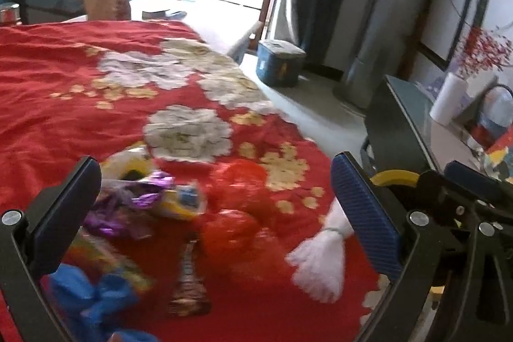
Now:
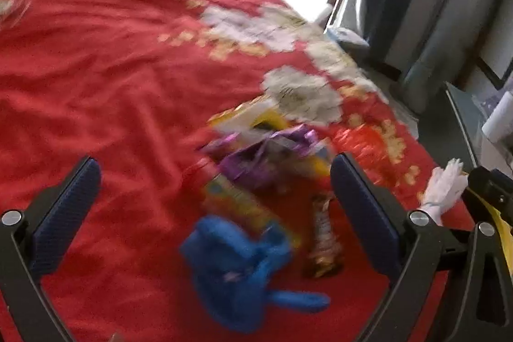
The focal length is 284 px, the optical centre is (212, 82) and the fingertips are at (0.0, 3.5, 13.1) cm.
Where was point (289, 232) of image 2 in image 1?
[137, 276]
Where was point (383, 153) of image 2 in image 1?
[258, 187]
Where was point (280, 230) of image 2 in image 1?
[123, 275]
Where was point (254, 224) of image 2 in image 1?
[104, 269]
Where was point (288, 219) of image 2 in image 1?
[145, 262]
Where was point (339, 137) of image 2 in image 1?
[217, 173]
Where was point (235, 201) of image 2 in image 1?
[88, 249]
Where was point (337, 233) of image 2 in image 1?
[201, 275]
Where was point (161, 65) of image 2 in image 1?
[48, 124]
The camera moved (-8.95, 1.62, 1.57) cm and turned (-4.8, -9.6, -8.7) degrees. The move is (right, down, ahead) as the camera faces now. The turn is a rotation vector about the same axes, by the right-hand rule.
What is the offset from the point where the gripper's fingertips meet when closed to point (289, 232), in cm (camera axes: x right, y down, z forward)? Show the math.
Match in image 1: (137, 276)
Lens distortion: too large to triangulate
Depth ~ 16.4 cm
Right of the camera ~ 5.1 cm
Down from the camera ~ 9.9 cm
From the fingertips = (right, down, depth) - fingertips = (5.1, 9.9, 16.4) - (0.0, 3.5, 13.1) = (5.1, 6.4, 3.3) cm
Between the fingers? no
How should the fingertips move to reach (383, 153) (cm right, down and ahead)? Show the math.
Match in image 1: (258, 187)
Lens distortion: too large to triangulate
Depth ~ 21.6 cm
Right of the camera ~ 15.4 cm
Down from the camera ~ 6.4 cm
From the fingertips = (right, down, depth) - fingertips = (15.4, 6.4, 21.6) - (0.0, 3.5, 13.1) = (15.4, 2.9, 8.5) cm
Between the fingers? no
